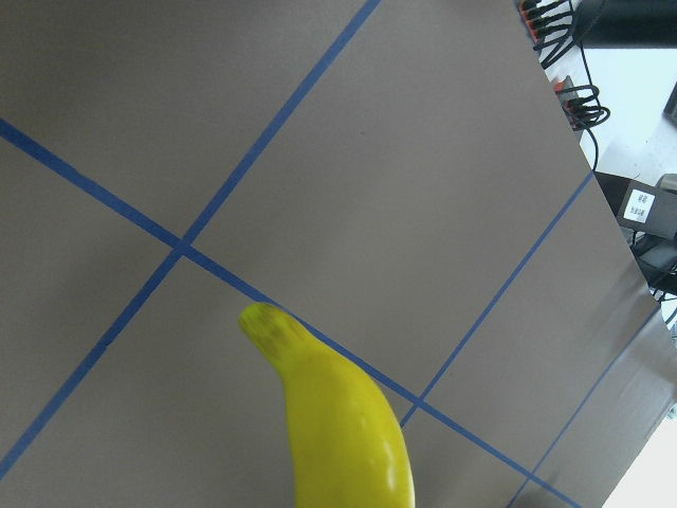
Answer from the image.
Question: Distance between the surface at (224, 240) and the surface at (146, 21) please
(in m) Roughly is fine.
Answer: 0.18

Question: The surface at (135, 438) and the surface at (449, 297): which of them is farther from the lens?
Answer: surface at (449, 297)

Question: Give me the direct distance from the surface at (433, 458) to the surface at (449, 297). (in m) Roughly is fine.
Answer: 0.26

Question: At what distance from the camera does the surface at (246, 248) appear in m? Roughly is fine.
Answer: 0.45

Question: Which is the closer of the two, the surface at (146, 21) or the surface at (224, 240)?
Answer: surface at (146, 21)

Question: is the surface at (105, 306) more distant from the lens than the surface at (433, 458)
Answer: no

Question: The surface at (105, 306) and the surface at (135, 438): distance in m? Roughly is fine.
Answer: 0.14

